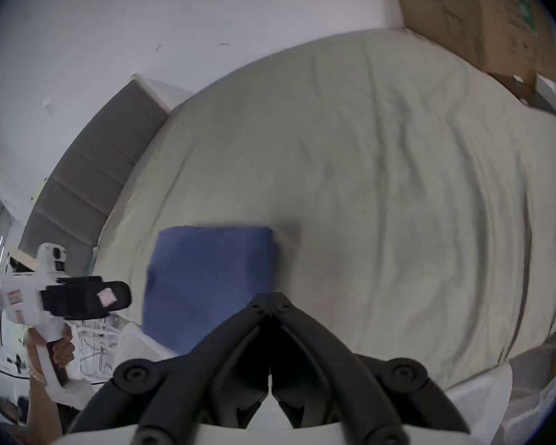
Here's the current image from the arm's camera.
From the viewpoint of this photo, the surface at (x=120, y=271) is 15.6 inches away.
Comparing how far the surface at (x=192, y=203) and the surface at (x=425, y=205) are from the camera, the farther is the surface at (x=192, y=203).
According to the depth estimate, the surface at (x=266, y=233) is 8.8 inches from the camera.
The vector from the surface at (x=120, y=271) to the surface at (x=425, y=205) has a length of 25.6 inches.
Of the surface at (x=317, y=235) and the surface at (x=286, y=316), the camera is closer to the surface at (x=286, y=316).
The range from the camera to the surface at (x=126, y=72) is 28.0 inches.
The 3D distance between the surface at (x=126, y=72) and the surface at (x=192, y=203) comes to 48.5 inches.
